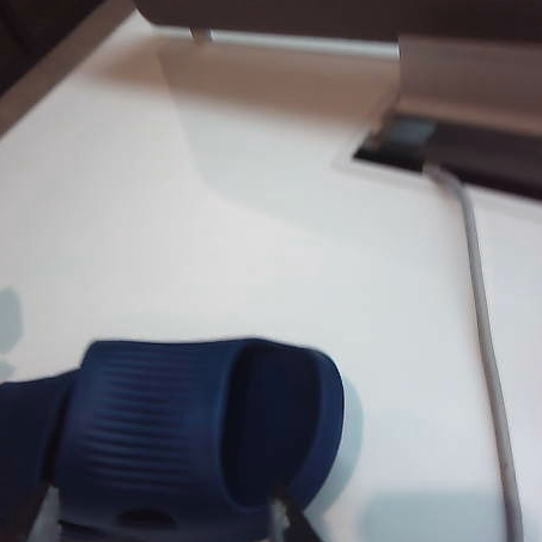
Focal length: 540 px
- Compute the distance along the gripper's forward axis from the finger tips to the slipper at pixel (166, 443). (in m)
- In the gripper's forward direction, the gap from the tips to the slipper at pixel (166, 443) measures 0.139 m.
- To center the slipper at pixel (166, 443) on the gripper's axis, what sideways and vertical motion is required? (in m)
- In the gripper's frame, pointing the fingers straight at the slipper at pixel (166, 443) calls for a shift of 0.019 m left and 0.141 m down.
